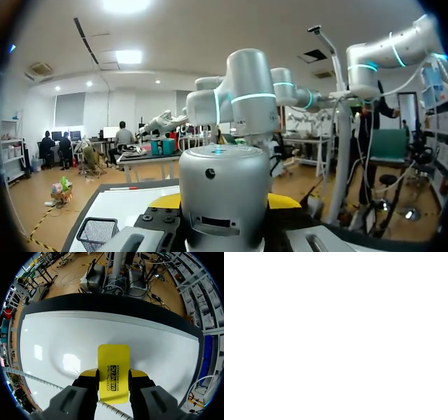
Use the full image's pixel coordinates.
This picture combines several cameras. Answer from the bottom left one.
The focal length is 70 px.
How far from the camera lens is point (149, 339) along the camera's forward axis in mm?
156

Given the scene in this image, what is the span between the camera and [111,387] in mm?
86

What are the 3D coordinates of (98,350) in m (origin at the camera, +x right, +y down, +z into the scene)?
(-0.021, 0.018, 0.100)

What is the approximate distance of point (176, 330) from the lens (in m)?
0.166

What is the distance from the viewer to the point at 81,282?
2.025 ft

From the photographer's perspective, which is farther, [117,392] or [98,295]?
[98,295]

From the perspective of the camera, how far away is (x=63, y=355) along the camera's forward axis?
0.456 feet

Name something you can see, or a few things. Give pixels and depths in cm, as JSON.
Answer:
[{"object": "eraser", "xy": [112, 371], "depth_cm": 9.4}]

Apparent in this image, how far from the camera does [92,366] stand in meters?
0.143

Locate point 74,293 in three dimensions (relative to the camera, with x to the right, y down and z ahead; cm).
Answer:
(-11.0, -12.3, 15.7)

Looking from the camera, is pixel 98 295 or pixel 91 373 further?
pixel 98 295

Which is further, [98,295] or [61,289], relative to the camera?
[61,289]

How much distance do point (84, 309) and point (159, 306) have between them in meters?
0.206

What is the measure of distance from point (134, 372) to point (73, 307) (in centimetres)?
18.3

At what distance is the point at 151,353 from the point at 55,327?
0.240m

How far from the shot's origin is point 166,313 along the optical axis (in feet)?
0.552

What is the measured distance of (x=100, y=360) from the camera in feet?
0.318

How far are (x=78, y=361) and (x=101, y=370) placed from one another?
7.6 cm
